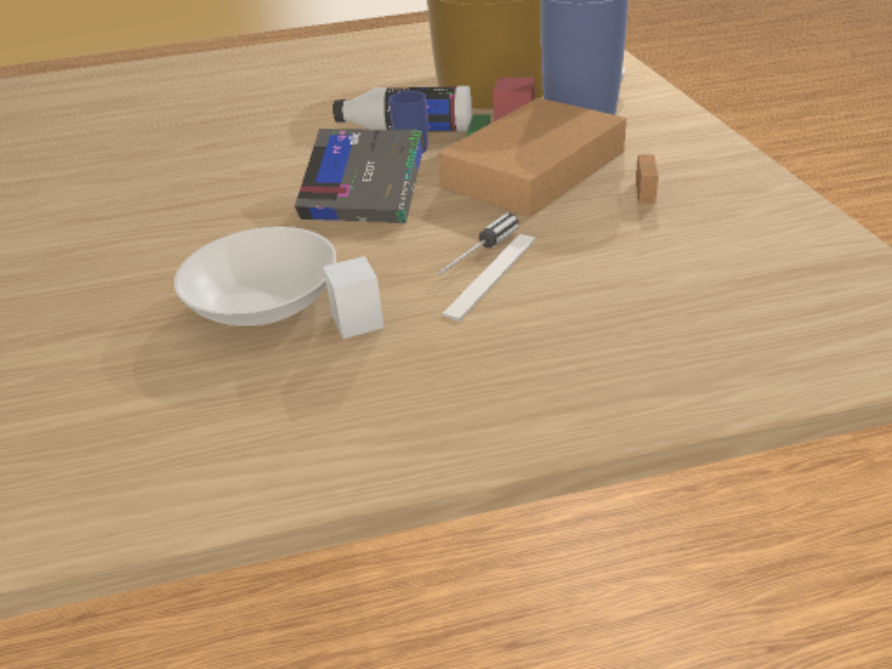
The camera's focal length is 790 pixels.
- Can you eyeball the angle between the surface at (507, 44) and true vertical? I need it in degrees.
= 2
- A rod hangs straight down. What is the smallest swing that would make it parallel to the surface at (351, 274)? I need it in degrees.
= 89
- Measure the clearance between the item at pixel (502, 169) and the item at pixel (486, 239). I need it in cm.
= 3.0
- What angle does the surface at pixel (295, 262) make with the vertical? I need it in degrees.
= 52
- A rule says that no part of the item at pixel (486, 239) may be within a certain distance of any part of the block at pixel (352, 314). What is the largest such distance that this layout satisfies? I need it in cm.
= 7.2
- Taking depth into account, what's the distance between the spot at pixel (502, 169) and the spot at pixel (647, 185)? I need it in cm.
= 15.8
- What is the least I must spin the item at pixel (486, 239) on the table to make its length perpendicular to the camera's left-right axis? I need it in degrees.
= 42
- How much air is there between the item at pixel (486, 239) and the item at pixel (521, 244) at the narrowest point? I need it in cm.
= 0.7
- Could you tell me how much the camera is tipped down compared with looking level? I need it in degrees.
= 37
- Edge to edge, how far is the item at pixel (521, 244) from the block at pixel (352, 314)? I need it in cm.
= 5.5
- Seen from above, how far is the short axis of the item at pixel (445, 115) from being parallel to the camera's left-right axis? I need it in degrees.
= 80
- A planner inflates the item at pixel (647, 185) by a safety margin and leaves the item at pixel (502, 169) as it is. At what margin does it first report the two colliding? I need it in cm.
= 5.1
